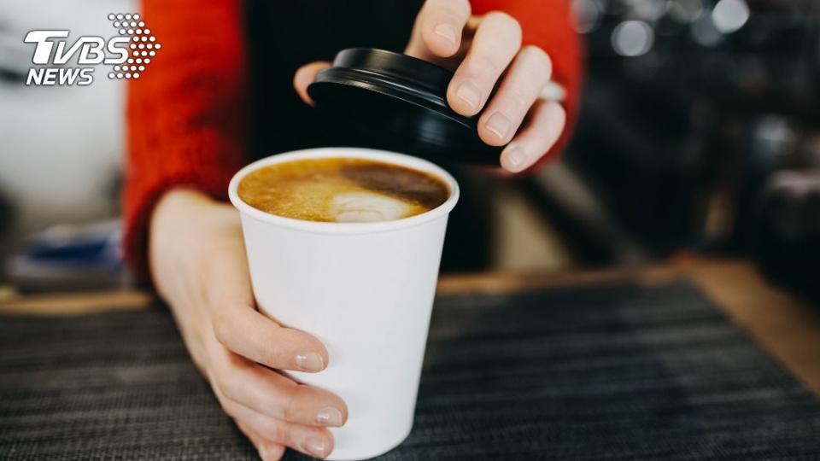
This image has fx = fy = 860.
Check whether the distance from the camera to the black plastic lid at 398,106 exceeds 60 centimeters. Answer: No
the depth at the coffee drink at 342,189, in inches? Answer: Approx. 13.9 inches
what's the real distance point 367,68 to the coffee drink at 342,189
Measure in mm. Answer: Approx. 60 millimeters
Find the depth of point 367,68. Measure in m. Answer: Approx. 0.313 meters
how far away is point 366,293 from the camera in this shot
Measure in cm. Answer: Approx. 31.7 centimeters
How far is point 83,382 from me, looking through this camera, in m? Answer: Approx. 0.393 meters
